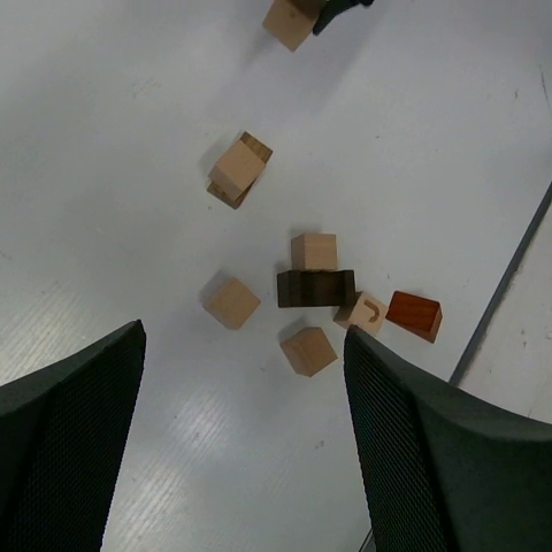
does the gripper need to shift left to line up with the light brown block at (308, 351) No
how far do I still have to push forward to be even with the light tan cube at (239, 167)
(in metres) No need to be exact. 0.20 metres
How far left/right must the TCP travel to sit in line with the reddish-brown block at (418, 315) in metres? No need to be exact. Right: 0.15 metres
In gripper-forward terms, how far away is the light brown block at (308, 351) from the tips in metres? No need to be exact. 0.11 metres
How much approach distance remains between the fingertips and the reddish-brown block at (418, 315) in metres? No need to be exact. 0.15 metres
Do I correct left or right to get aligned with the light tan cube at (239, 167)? Left
